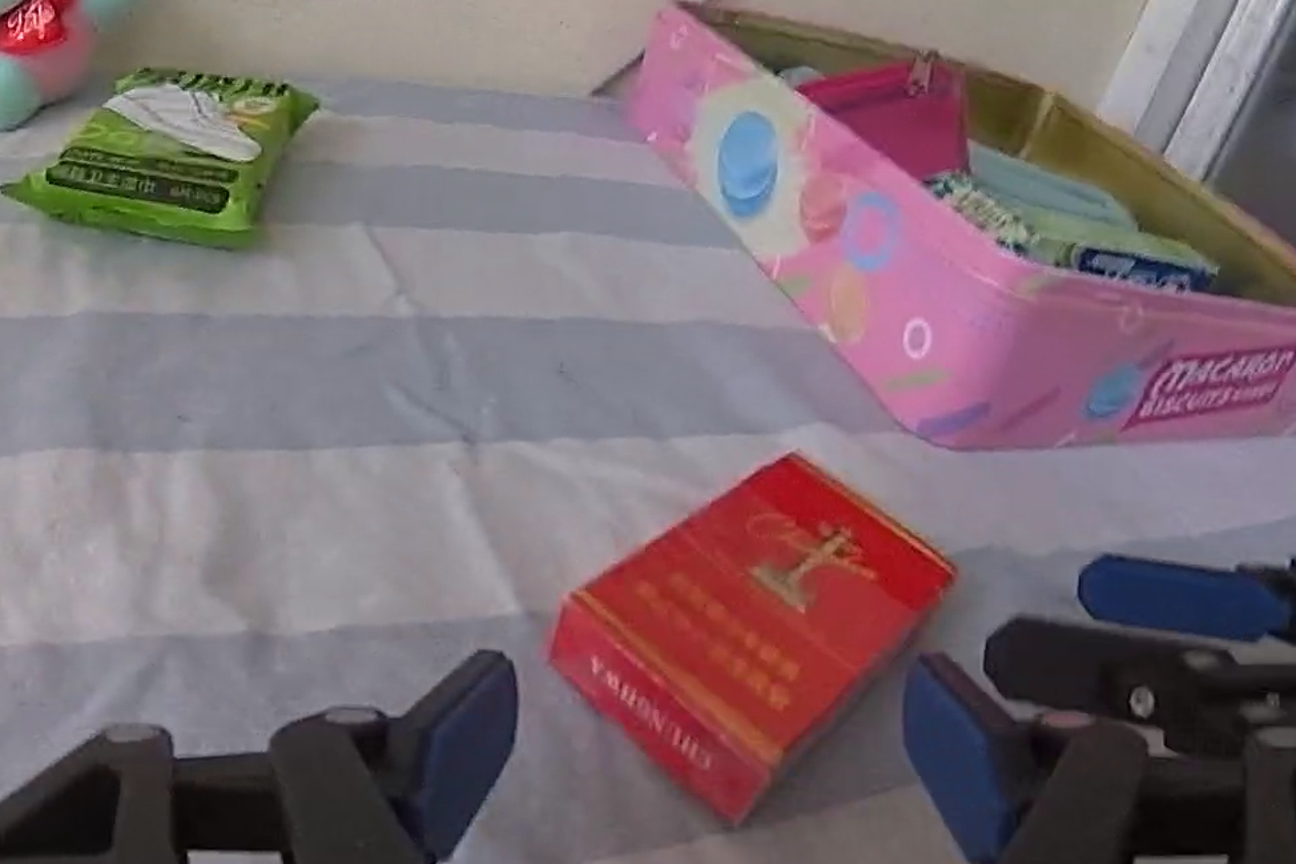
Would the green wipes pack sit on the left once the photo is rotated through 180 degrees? no
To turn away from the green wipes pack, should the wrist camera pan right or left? right
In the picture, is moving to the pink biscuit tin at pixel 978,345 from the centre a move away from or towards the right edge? towards
